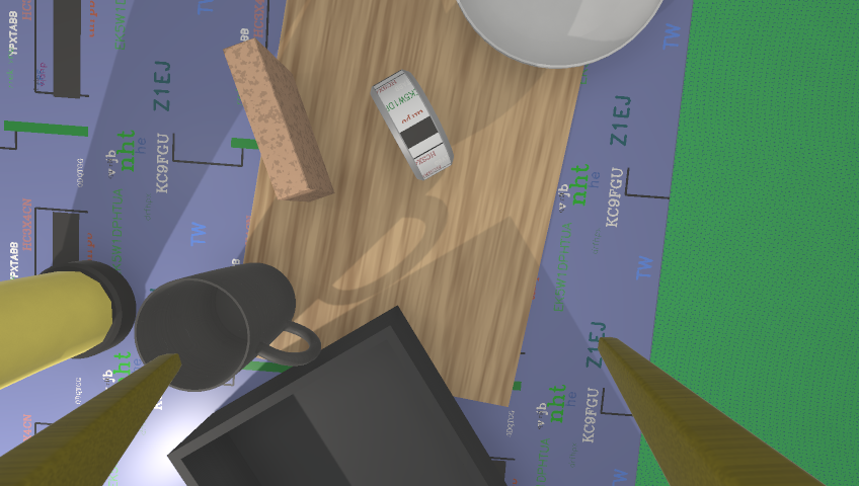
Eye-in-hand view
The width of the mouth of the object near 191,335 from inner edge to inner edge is 8 cm.
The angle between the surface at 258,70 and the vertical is 89°.
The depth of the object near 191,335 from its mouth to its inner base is 10 cm.
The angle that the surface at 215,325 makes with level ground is 87°.
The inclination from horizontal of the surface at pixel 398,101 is 18°.
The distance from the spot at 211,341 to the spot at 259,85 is 22 cm.
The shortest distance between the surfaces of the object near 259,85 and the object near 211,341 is 7 cm.
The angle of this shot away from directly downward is 5°.
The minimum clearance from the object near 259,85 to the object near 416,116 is 6 cm.
